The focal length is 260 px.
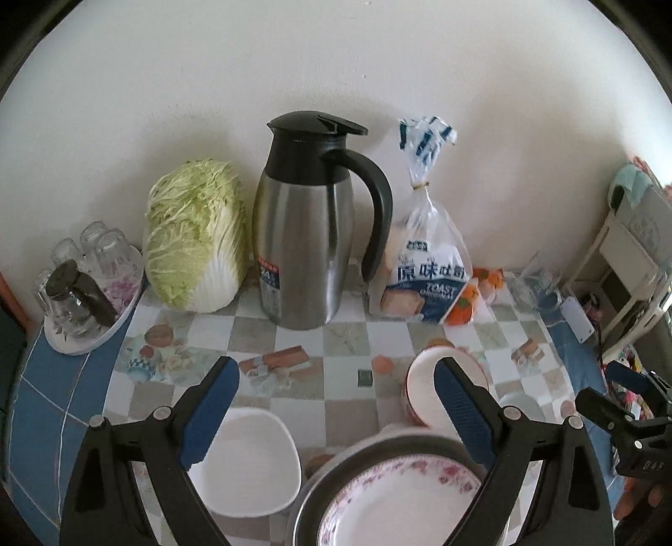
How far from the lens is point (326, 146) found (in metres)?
0.212

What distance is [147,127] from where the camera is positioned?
26.7 centimetres

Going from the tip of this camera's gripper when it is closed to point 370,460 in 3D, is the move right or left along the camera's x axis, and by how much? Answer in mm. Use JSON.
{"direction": "right", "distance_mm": 34}

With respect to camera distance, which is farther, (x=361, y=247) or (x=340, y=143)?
(x=361, y=247)

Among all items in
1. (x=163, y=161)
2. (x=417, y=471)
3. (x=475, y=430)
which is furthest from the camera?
(x=163, y=161)

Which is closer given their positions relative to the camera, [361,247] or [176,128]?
[176,128]

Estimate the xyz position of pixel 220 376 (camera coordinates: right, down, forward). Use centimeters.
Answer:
(-4.5, 3.4, 9.0)

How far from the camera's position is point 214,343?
33.0 cm

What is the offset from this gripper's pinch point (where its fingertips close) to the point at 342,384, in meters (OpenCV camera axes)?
(0.009, 0.090, 0.186)

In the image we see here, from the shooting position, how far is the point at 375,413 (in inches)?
11.57

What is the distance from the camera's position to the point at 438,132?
28.5 centimetres

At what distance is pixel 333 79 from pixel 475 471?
0.513 m

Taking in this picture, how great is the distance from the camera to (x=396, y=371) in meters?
0.337

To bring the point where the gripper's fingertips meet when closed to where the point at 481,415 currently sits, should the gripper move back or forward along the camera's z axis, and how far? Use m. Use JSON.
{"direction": "back", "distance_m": 0.064}

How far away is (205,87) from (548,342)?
0.765m

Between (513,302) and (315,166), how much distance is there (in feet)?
1.521

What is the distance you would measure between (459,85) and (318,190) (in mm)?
291

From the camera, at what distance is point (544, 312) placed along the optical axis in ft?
1.487

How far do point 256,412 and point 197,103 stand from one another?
41.1 centimetres

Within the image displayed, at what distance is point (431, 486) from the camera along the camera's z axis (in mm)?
202

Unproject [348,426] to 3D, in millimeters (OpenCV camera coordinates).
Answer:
(17, 167, 280)

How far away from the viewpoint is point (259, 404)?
0.284m

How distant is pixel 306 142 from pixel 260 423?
0.272m

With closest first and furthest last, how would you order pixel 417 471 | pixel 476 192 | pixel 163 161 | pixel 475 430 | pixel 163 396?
pixel 475 430 → pixel 417 471 → pixel 163 396 → pixel 163 161 → pixel 476 192

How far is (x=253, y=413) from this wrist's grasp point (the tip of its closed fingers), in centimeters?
14.9

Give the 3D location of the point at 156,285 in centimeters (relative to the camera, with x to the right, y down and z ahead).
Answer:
(-23.1, -0.3, 27.5)

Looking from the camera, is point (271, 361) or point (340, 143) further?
point (271, 361)
